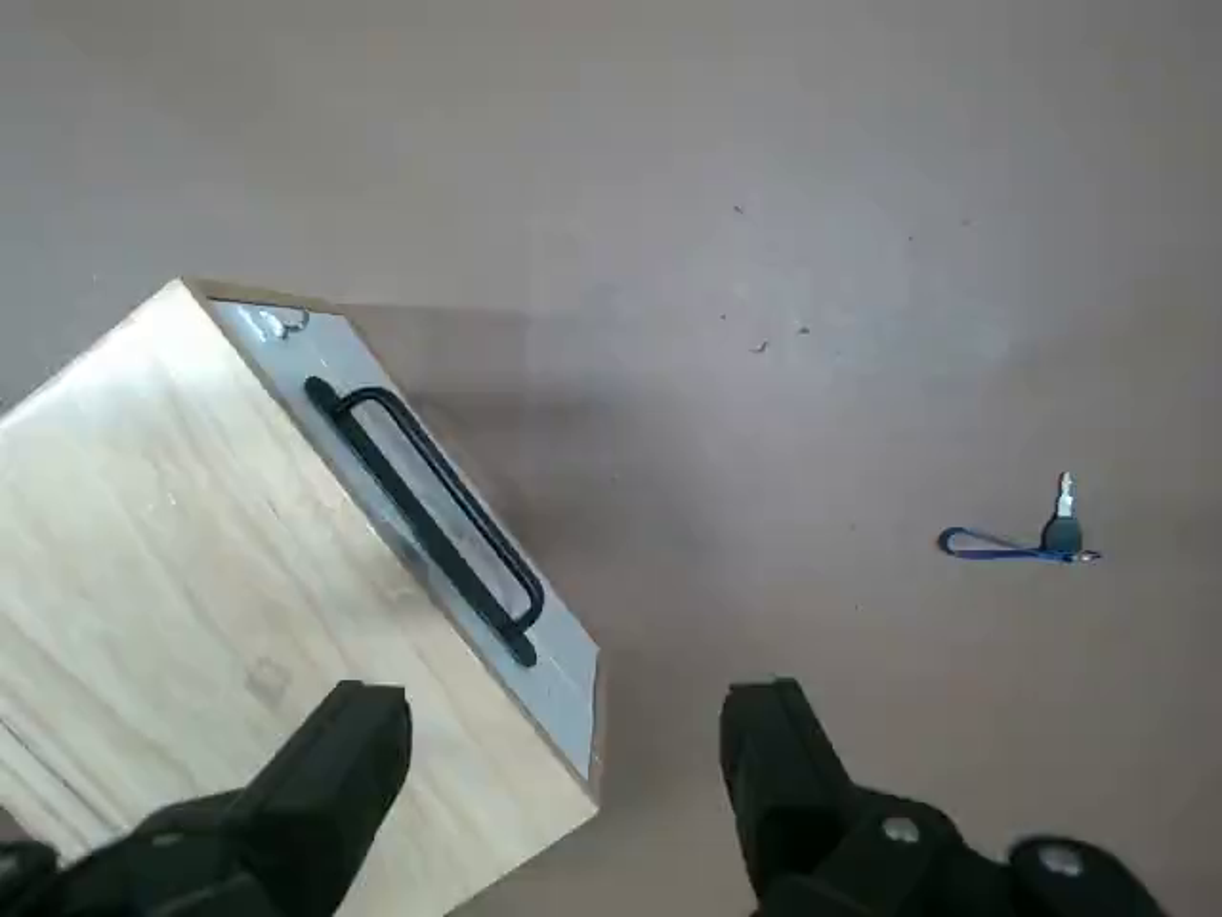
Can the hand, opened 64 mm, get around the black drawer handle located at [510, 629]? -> Yes
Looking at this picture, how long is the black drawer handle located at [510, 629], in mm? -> I make the black drawer handle located at [510, 629] about 172 mm.
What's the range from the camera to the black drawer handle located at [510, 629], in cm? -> I'd estimate 43.5 cm.
